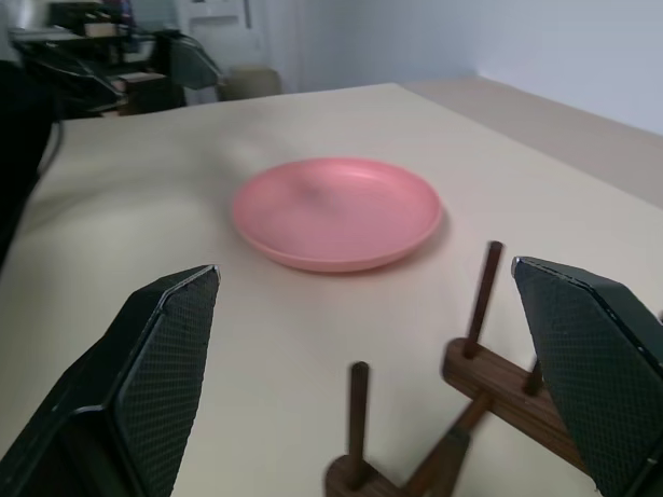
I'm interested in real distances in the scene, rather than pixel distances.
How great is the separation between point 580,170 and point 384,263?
33.6 cm

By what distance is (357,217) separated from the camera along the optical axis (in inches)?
16.81

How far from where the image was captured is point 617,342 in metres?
0.067

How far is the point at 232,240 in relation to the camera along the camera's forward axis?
0.392 m

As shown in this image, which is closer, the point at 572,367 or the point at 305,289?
the point at 572,367

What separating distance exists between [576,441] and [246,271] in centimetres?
29.9

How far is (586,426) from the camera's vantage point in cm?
7.4

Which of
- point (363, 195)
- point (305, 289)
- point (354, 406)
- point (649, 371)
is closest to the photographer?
point (649, 371)

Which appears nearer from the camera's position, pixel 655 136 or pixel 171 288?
pixel 171 288

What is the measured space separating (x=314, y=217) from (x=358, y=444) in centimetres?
27.4

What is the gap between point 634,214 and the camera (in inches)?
16.94

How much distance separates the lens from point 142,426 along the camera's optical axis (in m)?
0.062

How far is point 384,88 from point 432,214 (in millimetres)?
540

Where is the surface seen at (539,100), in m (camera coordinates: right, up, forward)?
(0.381, 0.271, 0.779)

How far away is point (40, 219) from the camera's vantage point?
0.436 meters

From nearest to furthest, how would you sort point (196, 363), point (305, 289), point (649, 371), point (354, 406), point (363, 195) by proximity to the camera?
point (649, 371), point (196, 363), point (354, 406), point (305, 289), point (363, 195)

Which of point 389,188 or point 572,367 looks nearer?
point 572,367

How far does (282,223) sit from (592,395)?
1.182ft

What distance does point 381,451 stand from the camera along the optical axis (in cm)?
22.2

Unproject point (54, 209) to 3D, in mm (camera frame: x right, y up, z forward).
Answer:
(-298, 42, 454)

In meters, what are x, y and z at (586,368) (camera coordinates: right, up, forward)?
(0.044, -0.021, 0.074)

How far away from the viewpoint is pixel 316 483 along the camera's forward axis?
0.683 ft
